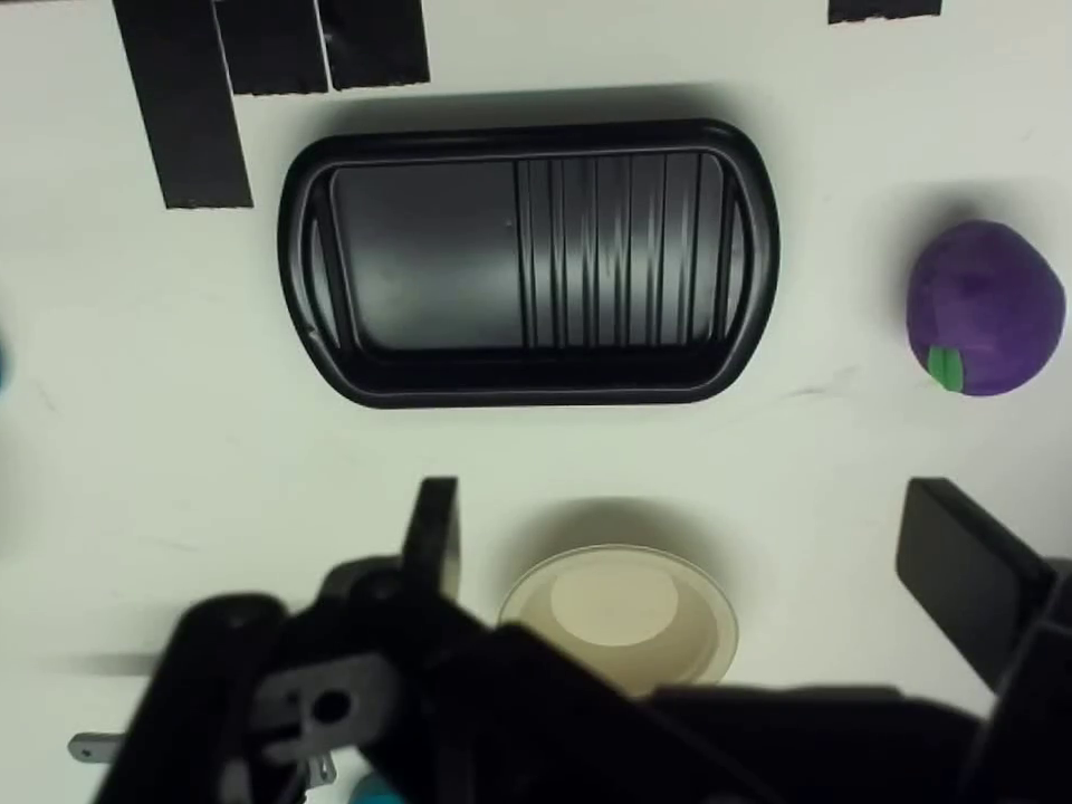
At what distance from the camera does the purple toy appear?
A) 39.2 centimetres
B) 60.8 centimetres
A

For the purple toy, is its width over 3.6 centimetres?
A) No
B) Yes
B

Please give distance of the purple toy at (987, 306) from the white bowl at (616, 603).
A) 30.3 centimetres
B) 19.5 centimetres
A

